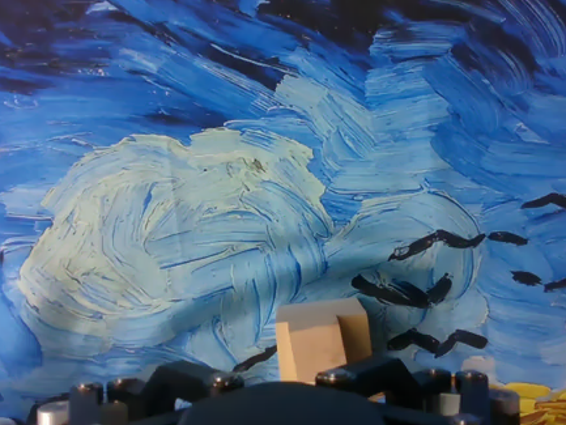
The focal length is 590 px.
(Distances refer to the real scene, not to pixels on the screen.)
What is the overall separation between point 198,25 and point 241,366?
0.805ft

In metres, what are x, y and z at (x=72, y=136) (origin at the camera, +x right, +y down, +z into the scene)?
(-0.150, -0.054, 0.422)

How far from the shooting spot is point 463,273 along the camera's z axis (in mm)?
425

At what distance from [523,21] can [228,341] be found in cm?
31.4

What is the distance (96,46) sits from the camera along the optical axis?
42.1cm

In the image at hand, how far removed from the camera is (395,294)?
16.73 inches

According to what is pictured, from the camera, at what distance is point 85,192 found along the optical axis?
423 mm

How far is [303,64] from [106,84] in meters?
0.142

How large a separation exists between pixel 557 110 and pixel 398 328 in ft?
0.642

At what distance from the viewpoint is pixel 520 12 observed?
42.4cm

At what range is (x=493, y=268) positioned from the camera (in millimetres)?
426

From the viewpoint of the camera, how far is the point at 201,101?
0.423 metres

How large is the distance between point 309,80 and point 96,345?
9.55 inches

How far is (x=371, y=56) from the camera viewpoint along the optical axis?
1.387 ft

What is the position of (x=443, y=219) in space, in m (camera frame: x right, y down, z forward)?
(0.116, 0.005, 0.424)

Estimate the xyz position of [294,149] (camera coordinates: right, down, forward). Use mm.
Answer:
(9, -45, 424)

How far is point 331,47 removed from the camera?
42.3cm

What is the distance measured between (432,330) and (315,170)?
5.58 inches
